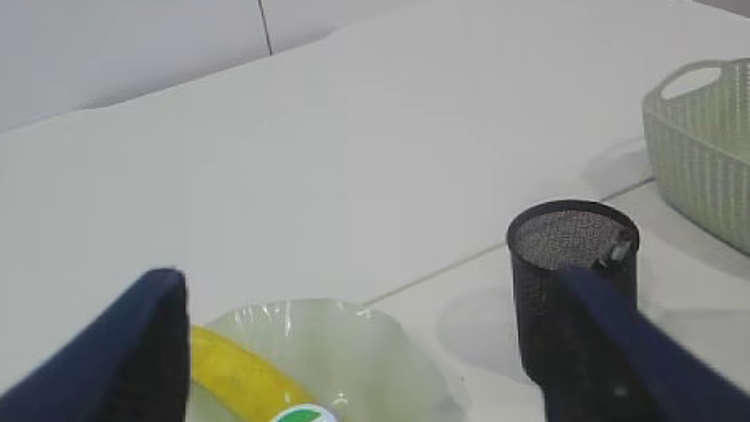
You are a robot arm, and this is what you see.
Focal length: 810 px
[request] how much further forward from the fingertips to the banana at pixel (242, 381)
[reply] 13.0 inches or so.
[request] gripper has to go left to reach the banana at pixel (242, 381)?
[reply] Yes
